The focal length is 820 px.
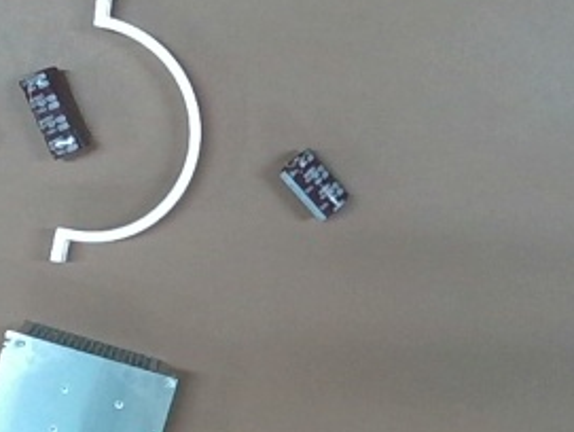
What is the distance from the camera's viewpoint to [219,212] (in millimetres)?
619

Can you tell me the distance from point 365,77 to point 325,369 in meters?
0.23

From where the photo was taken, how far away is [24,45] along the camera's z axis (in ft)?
1.93

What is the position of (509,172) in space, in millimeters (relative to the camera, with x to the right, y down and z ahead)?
(166, -32, 641)

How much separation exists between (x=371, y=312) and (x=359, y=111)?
0.504 ft

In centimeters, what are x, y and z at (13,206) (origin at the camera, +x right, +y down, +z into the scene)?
(-20.6, -0.7, 60.2)

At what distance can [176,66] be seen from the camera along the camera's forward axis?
59.0cm

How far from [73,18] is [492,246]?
1.175 ft

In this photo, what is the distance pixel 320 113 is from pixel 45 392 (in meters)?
0.29

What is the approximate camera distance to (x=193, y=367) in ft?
2.07

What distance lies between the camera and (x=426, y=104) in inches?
24.73

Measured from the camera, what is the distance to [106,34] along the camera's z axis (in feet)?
1.95

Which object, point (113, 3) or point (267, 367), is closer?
point (113, 3)

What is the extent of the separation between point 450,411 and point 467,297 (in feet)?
0.30

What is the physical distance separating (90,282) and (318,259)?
17.5cm

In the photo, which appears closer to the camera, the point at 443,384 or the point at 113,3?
the point at 113,3

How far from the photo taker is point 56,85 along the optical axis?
1.879ft

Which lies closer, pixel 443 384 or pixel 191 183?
pixel 191 183

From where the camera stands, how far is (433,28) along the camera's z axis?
0.62 metres

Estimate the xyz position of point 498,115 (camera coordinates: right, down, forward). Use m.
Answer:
(0.156, -0.074, 0.635)

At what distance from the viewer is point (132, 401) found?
1.939ft
